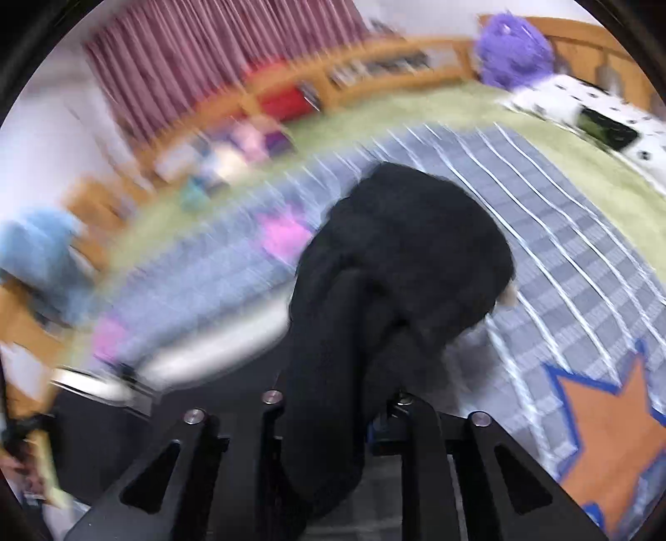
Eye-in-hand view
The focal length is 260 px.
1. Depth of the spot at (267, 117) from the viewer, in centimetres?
Somewhere near 80.5 cm.
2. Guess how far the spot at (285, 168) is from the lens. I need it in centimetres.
Roughly 58.2 cm.
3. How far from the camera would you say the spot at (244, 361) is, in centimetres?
I'd estimate 23.6 cm.
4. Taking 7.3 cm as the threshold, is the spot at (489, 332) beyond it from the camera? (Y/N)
Y
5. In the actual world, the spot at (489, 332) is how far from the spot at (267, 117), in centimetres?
Somewhere around 100.2 cm.
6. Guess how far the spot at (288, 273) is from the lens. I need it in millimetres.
Maybe 300 mm.
